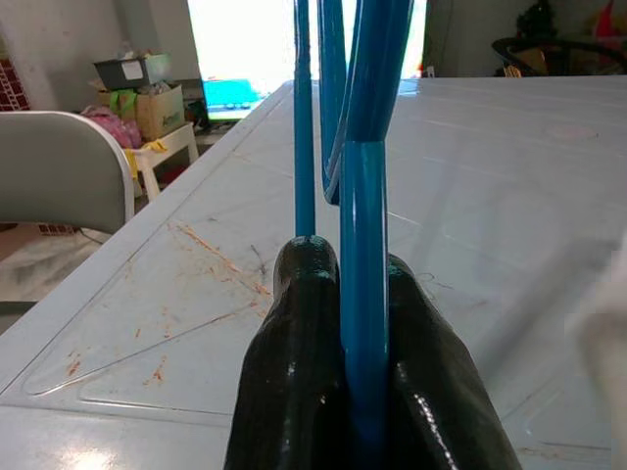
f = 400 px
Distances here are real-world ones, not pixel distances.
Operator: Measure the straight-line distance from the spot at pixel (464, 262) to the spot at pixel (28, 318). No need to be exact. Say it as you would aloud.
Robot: twenty-eight centimetres
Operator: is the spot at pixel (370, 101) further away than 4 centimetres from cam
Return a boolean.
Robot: true
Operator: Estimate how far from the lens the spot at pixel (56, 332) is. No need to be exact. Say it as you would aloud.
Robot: twenty-three centimetres
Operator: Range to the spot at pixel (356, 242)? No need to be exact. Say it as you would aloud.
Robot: six centimetres
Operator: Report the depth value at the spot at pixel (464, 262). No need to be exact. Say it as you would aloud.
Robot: twenty-six centimetres
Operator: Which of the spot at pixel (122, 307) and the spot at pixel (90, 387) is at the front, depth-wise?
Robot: the spot at pixel (90, 387)
